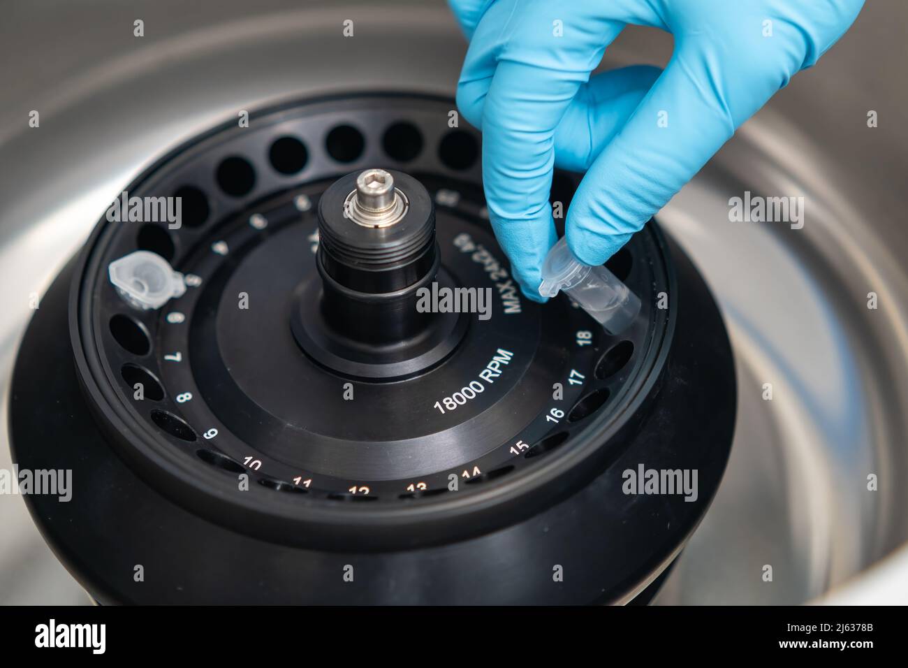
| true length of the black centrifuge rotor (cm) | 17.8 |
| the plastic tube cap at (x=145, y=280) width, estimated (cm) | 1.5 |
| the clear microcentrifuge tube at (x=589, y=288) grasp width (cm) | 1.2 |
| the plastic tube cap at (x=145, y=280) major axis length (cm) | 2.2 |
